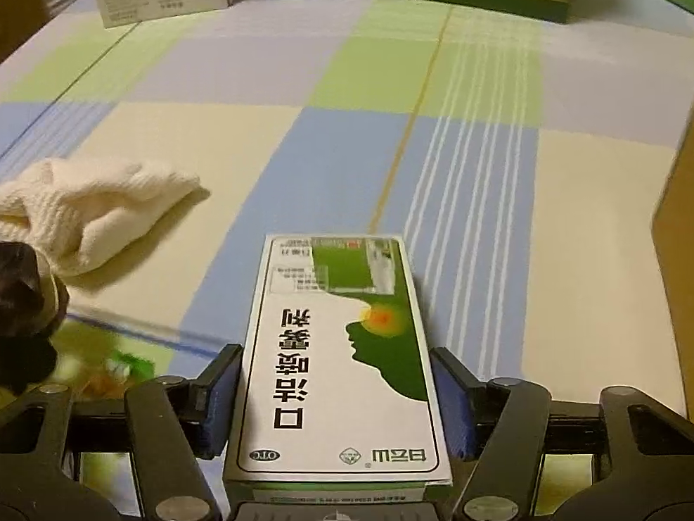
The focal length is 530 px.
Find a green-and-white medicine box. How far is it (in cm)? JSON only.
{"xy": [335, 419], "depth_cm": 11.5}
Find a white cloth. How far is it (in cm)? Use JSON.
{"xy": [74, 210], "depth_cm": 22.2}
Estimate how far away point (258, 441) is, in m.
0.109
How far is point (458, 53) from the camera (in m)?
0.353
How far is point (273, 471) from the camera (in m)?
0.104
